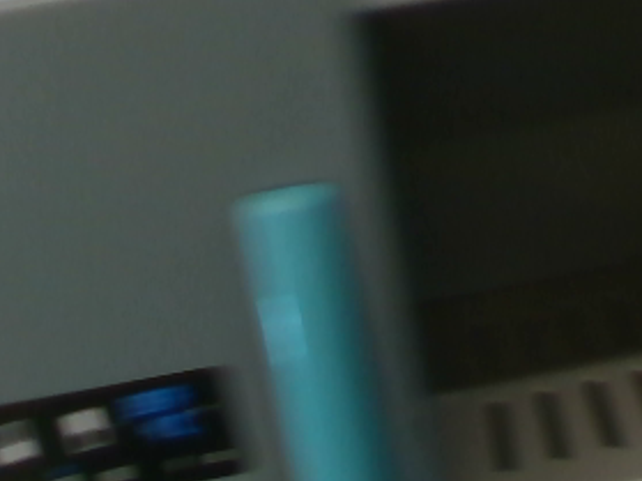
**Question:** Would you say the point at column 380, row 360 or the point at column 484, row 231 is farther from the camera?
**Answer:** The point at column 484, row 231

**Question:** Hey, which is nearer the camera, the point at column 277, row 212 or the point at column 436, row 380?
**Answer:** The point at column 277, row 212

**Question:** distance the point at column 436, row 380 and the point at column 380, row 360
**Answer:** 17.4 centimetres

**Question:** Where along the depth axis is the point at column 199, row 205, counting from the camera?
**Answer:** 31.9 centimetres

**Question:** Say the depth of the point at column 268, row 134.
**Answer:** 31.3 centimetres

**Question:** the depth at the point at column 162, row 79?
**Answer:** 31.1 centimetres

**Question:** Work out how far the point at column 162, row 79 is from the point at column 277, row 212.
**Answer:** 3.7 centimetres

